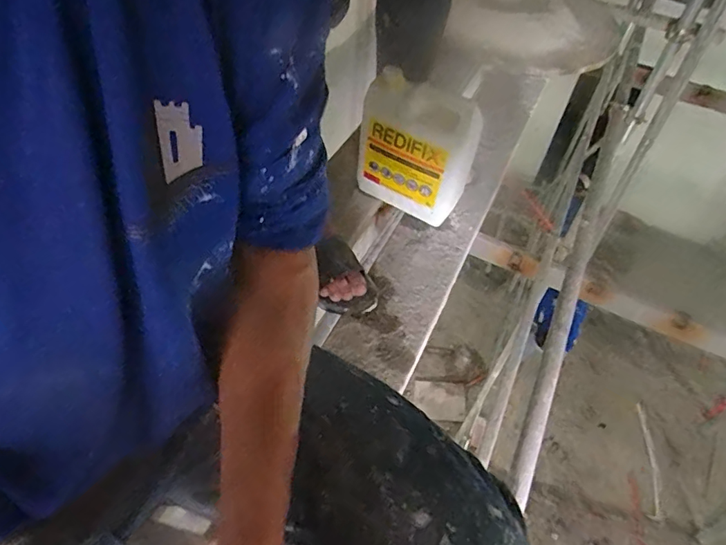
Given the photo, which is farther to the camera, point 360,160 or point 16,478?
point 360,160

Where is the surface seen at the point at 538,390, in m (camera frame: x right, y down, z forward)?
(0.409, 0.275, 1.207)

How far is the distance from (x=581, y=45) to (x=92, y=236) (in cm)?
178.5

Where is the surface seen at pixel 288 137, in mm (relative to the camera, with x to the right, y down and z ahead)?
(-44, -80, 297)

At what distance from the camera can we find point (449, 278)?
0.977 metres

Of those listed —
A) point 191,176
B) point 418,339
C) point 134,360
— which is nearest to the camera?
point 191,176

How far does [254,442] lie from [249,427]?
11mm

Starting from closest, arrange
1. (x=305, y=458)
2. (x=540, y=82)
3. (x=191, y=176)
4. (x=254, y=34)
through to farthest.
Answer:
(x=254, y=34)
(x=191, y=176)
(x=305, y=458)
(x=540, y=82)

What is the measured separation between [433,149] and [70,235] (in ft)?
2.490

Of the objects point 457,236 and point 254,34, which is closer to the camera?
point 254,34

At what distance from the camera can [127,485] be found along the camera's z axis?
0.366 m

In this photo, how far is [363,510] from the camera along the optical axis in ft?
1.116

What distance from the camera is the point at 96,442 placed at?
0.315 meters

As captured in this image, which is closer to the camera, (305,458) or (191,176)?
(191,176)

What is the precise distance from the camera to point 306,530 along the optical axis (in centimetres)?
36.5

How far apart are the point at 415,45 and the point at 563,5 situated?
3.746 feet

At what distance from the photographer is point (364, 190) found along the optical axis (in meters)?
1.075

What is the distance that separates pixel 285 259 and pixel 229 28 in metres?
0.177

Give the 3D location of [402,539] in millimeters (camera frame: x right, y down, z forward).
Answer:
(24, 169, 326)

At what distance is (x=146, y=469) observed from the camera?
14.56 inches

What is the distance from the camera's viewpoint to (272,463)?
307mm

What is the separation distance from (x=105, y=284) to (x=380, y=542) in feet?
0.778

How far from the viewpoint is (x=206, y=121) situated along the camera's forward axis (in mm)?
238
